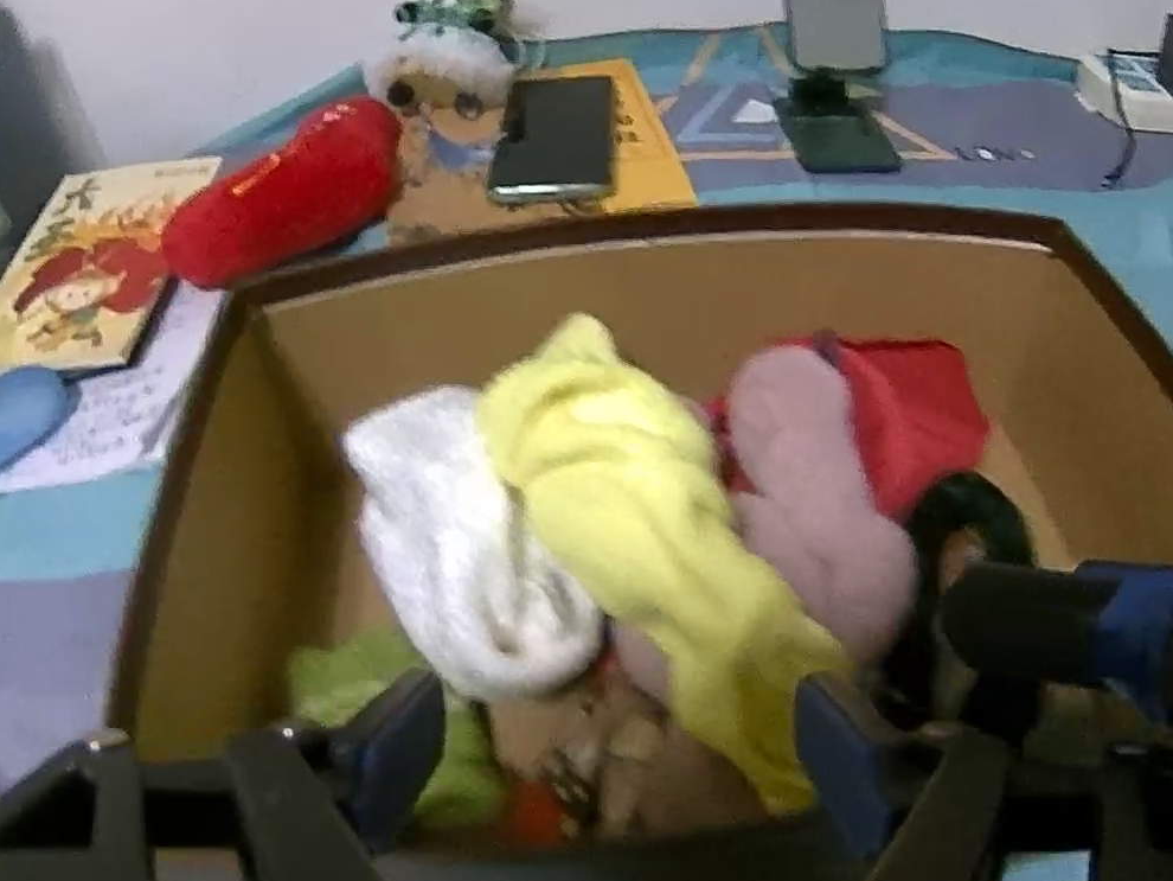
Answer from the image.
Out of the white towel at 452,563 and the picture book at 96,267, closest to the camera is the white towel.
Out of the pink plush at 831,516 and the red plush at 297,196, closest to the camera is the pink plush.
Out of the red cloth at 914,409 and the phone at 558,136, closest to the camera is the red cloth.
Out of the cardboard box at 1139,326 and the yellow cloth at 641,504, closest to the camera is the yellow cloth.
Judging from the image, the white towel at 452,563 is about 0.10 meters long.
